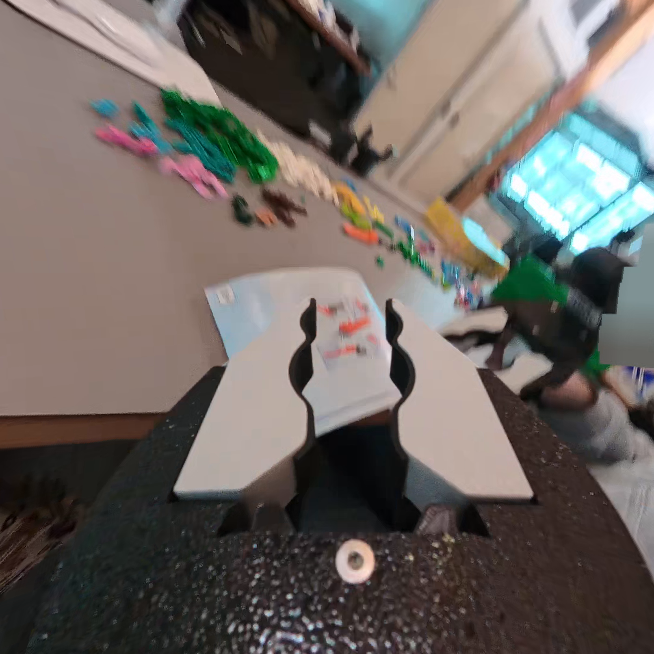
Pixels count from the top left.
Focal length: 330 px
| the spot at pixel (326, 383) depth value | 21.4 cm. |
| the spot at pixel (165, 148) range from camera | 32.5 cm. |
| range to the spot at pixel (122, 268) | 21.6 cm. |
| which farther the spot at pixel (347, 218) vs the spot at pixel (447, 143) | The spot at pixel (447, 143). |
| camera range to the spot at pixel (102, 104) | 30.4 cm. |
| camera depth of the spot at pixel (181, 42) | 57.9 cm. |
